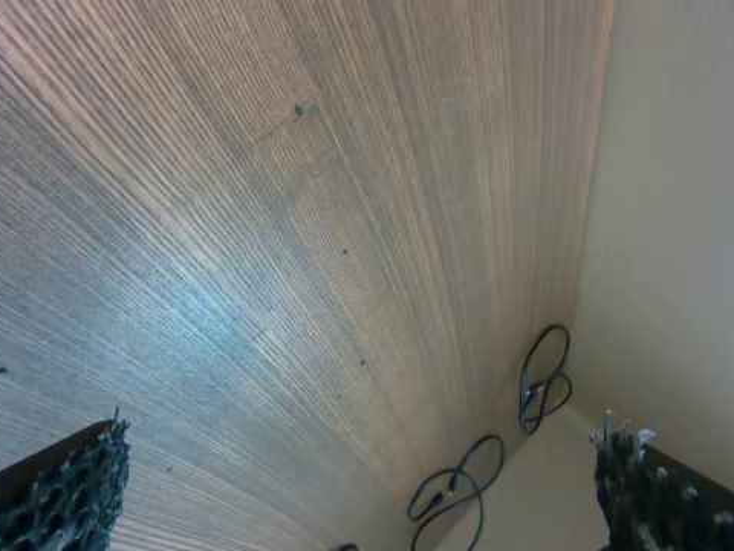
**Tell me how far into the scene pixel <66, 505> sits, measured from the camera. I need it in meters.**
0.077

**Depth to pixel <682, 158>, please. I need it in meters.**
0.450

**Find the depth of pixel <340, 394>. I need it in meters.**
0.403

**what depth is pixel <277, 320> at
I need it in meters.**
0.305

